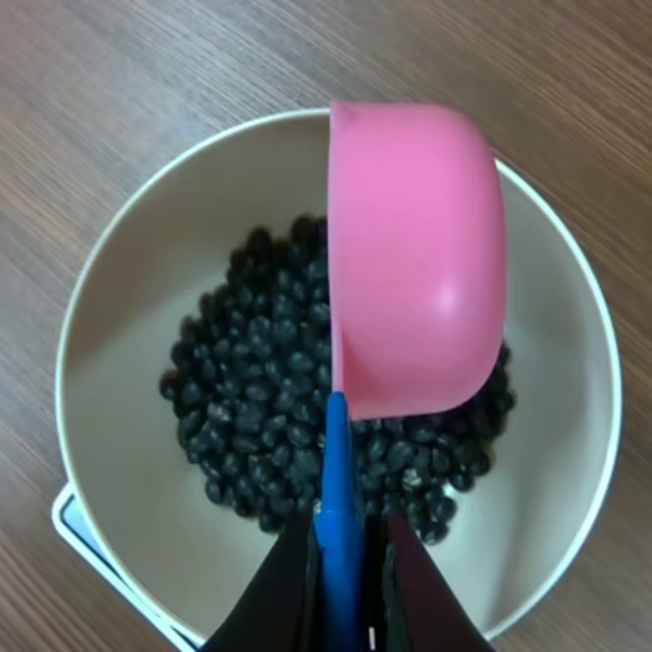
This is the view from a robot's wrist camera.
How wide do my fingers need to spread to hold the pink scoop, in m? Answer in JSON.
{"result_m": 0.033}
